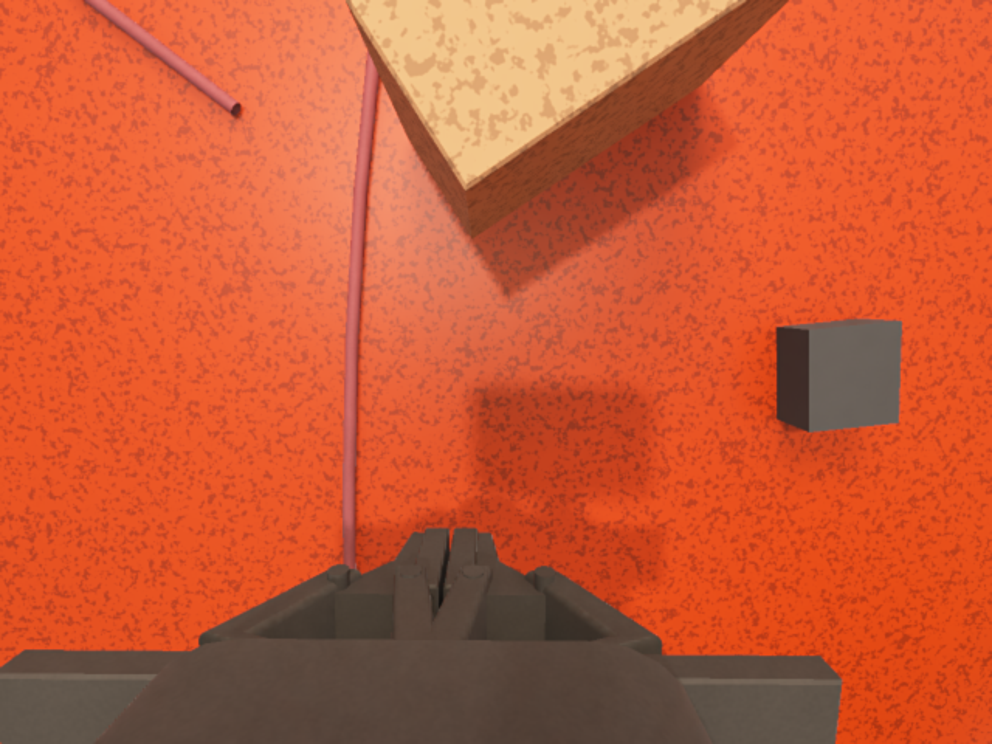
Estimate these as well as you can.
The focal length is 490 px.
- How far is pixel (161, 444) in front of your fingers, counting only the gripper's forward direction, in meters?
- 0.064 meters.
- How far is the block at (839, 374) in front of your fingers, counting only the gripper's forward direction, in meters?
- 0.051 meters.
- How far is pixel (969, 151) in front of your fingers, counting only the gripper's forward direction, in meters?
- 0.070 meters.
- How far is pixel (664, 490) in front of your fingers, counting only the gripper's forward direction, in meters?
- 0.070 meters.
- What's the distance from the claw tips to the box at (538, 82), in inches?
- 4.4 inches.
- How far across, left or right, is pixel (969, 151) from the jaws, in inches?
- 7.4 inches right.
